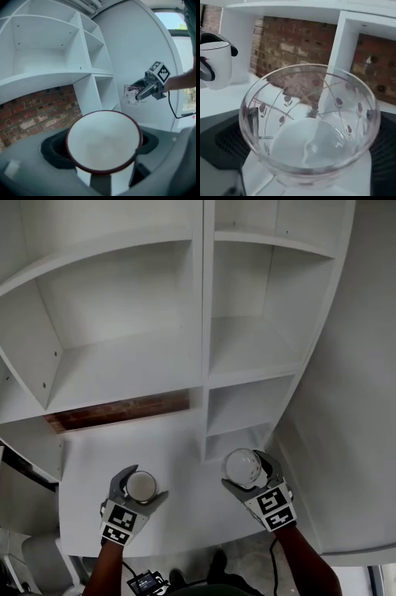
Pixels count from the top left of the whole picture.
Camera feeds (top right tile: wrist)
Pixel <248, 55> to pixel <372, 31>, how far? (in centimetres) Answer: roughly 85.0 cm
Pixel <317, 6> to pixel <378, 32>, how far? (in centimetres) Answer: roughly 19.9 cm
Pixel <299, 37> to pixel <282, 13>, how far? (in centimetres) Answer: roughly 21.2 cm
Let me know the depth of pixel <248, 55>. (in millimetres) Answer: roughly 846 mm
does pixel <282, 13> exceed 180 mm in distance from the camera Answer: yep
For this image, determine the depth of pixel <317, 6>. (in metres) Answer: roughly 0.218 m
